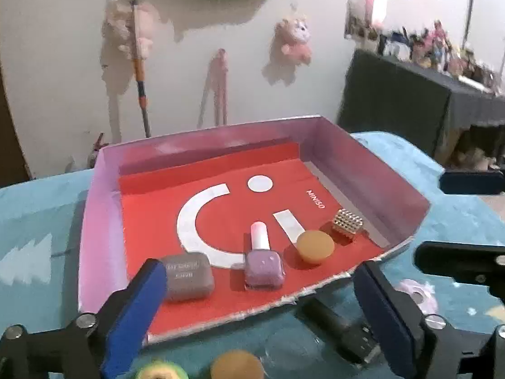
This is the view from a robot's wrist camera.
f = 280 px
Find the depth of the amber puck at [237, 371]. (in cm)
16.8 centimeters

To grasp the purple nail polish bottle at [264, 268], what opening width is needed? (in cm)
3.0 centimeters

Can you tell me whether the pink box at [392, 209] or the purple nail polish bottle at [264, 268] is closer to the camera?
The purple nail polish bottle

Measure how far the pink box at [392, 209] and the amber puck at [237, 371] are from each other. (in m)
0.241 meters

